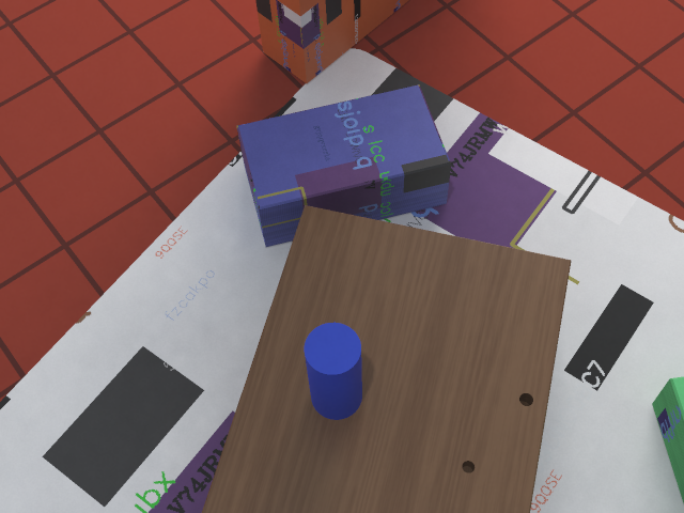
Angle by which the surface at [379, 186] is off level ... 89°
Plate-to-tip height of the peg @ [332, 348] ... 4 centimetres
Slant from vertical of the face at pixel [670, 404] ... 0°
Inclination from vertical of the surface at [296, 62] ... 0°
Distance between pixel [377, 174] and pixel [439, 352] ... 9 centimetres
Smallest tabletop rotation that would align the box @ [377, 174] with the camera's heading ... 78°
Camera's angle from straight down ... 30°
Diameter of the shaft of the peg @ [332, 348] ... 2 centimetres
